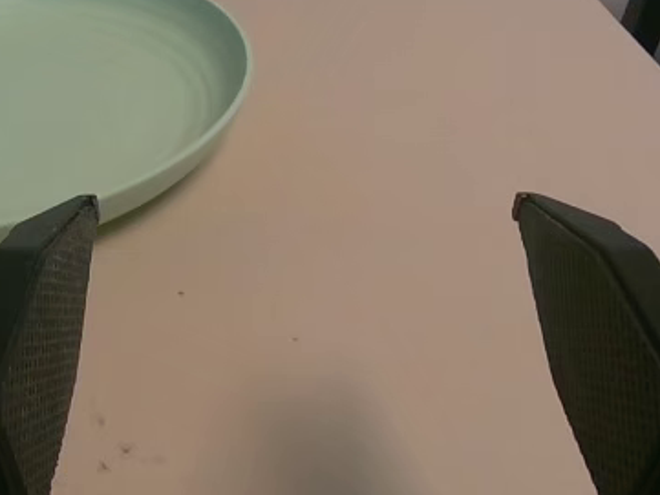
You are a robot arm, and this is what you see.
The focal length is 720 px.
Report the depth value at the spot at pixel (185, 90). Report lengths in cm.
25.6
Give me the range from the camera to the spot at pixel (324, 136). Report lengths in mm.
253
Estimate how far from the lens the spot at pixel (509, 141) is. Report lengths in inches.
10.4
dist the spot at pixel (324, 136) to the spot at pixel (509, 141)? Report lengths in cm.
6.7
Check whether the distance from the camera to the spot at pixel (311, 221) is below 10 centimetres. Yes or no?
No.
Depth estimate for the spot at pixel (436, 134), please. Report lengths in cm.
26.2
